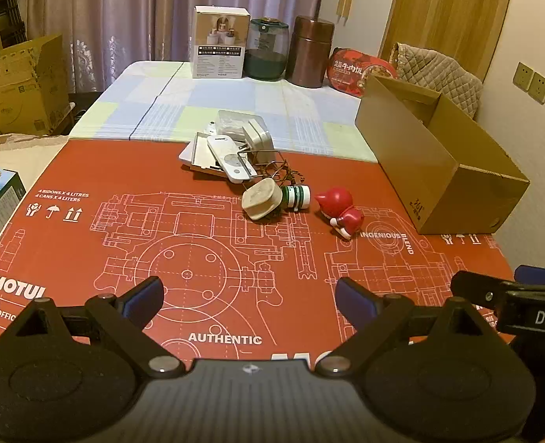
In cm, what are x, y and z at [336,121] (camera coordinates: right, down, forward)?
(14.7, -22.2, 62.2)

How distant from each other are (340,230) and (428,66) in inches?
30.24

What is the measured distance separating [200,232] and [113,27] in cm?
161.8

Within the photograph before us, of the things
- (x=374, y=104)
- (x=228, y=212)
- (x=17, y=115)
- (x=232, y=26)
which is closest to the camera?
(x=228, y=212)

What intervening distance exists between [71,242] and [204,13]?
0.59 meters

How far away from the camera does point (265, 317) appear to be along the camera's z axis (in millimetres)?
287

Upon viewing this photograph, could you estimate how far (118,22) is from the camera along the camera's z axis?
119.2 cm

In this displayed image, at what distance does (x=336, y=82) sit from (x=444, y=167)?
0.53 metres

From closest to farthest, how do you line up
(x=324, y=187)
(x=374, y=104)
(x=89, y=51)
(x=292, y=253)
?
(x=292, y=253)
(x=324, y=187)
(x=374, y=104)
(x=89, y=51)

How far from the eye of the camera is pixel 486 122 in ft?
2.87

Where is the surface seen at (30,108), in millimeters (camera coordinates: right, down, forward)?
(-968, -452, 814)

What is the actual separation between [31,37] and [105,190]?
1809 mm

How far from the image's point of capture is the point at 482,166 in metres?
0.47

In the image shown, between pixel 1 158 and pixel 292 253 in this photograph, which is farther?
pixel 1 158

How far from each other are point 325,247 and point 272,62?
1.837ft

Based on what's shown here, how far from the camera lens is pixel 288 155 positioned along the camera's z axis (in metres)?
0.50

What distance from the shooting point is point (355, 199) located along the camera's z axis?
445 mm

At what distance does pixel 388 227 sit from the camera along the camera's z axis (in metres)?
0.41

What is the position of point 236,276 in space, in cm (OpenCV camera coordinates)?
(-3.8, 6.0, 31.4)

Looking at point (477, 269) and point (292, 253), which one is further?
point (477, 269)

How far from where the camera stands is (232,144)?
1.445 feet

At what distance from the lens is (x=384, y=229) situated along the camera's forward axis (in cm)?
40.8

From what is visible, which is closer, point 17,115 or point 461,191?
point 461,191
